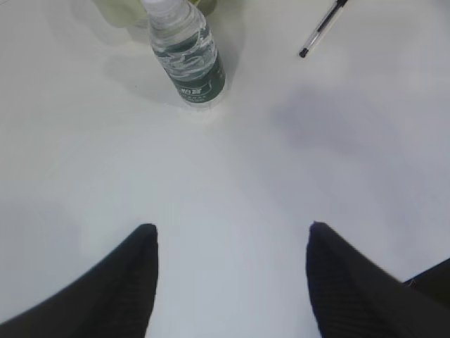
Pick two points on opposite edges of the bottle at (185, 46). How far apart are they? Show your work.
True span ≈ 5.5 cm
Edges: (158, 59), (212, 34)
Span in pixels = √((212 − 158)² + (59 − 34)²) = 60 px
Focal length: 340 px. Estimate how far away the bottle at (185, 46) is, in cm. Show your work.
Depth = focal length × true span / span in pixels = 340 × 5.5 / 60 = 31.2 cm
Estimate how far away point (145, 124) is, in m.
0.43
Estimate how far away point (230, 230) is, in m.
0.38
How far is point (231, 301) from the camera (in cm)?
36.4
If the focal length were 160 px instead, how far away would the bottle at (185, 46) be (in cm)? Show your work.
Depth = focal length × true span / span in pixels = 160 × 5.5 / 60 = 14.7 cm
